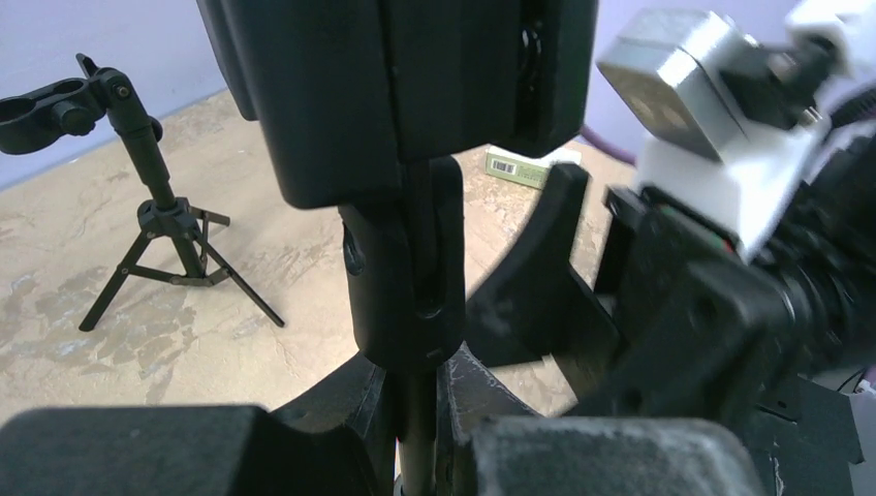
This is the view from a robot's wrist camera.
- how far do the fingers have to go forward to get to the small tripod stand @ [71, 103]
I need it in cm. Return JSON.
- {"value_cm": 14.5}
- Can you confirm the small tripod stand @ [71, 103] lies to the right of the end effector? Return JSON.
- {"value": false}
